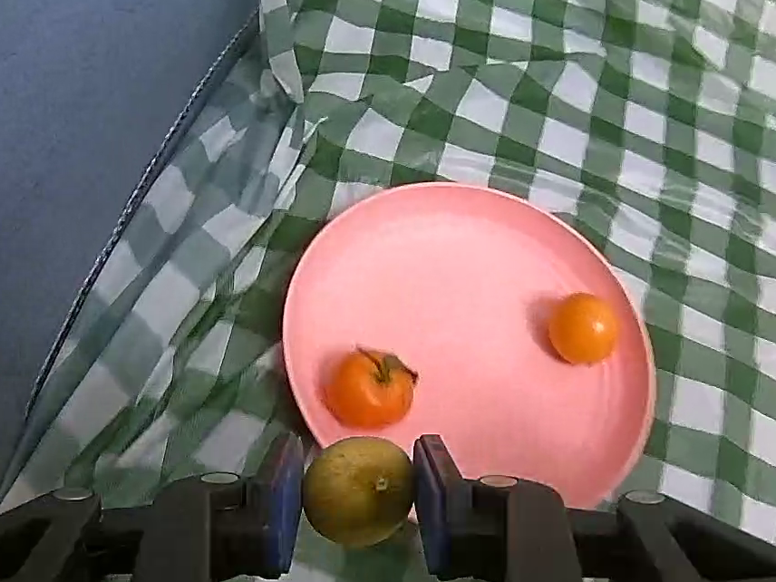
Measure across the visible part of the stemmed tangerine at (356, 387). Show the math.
Actual span ≈ 4.1 cm
Endpoints: (325, 380), (412, 401)
Span in the image = √((412 − 325)² + (401 − 380)²) = 89 px
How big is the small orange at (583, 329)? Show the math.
Actual span ≈ 3.8 cm
Endpoints: (583, 293), (583, 364)
Span in the image = 364 − 293 = 71 px
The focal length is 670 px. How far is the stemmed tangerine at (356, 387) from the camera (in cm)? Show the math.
Depth = focal length × actual span ÷ span in the image = 670 × 4.1 ÷ 89 = 30.9 cm
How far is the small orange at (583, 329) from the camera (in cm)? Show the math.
Depth = focal length × actual span ÷ span in the image = 670 × 3.8 ÷ 71 = 35.9 cm
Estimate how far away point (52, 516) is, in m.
0.08
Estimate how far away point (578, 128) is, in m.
0.46
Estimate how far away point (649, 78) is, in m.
0.49
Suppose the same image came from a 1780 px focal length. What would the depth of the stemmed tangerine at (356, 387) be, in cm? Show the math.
Depth = focal length × actual span ÷ span in the image = 1780 × 4.1 ÷ 89 = 82.0 cm
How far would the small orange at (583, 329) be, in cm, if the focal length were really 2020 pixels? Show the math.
Depth = focal length × actual span ÷ span in the image = 2020 × 3.8 ÷ 71 = 108.1 cm
